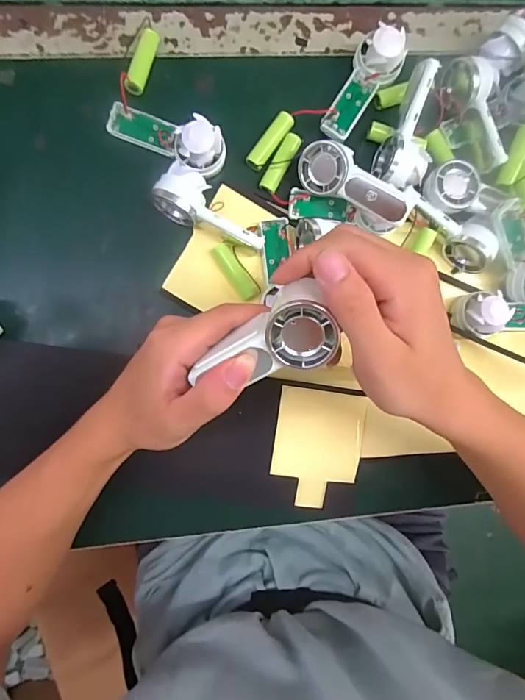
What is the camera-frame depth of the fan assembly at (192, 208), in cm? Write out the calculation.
Edges: (165, 173), (260, 251)
Physical size across the line of sight ~ 9.8 cm
Size in the image = sqrt((260 - 165)**2 + (251 - 173)**2) = 123 px
Focal length ~ 430 px
Distance from the camera = focal length * physical size / size in the image = 430 * 9.8 / 123 = 34.3 cm
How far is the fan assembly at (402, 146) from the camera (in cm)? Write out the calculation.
Edges: (439, 62), (385, 182)
Physical size across the line of sight ~ 10.8 cm
Size in the image = sqrt((439 - 385)**2 + (182 - 62)**2) = 132 px
Distance from the camera = focal length * physical size / size in the image = 430 * 10.8 / 132 = 35.2 cm
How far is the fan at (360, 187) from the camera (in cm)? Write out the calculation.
Edges: (301, 153), (407, 218)
Physical size across the line of sight ~ 9.8 cm
Size in the image = sqrt((407 - 301)**2 + (218 - 153)**2) = 124 px
Distance from the camera = focal length * physical size / size in the image = 430 * 9.8 / 124 = 34.0 cm
